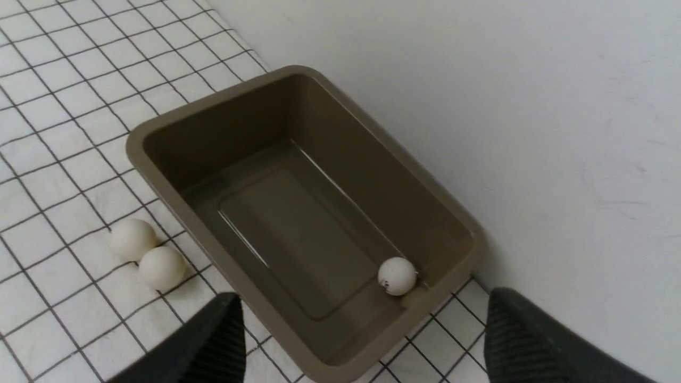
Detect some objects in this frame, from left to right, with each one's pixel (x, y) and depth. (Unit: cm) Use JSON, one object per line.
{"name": "white ball", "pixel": [130, 239], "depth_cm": 45.0}
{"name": "white ball", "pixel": [162, 268], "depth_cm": 44.2}
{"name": "brown plastic bin", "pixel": [295, 194], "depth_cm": 56.5}
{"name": "white ball", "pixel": [397, 275], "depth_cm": 50.0}

